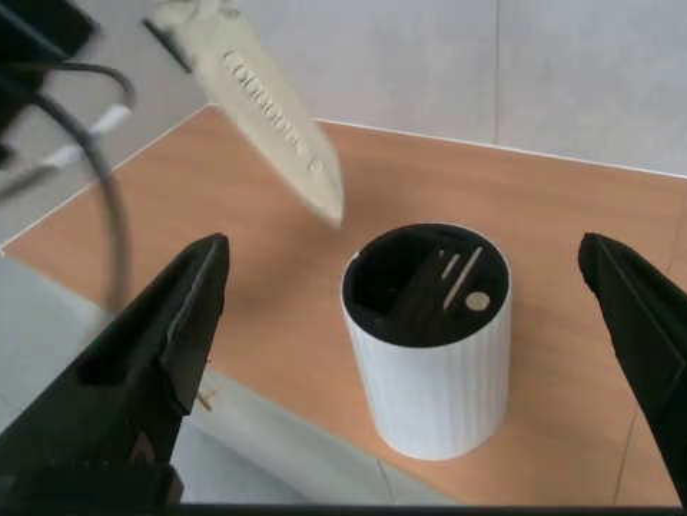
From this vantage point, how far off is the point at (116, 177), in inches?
42.0 in
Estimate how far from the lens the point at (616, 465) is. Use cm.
43.1 cm
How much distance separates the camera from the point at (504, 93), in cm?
75.1 cm
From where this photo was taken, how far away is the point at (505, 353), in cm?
40.8 cm
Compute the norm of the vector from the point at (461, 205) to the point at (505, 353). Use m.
0.394 m
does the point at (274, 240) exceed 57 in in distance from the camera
no
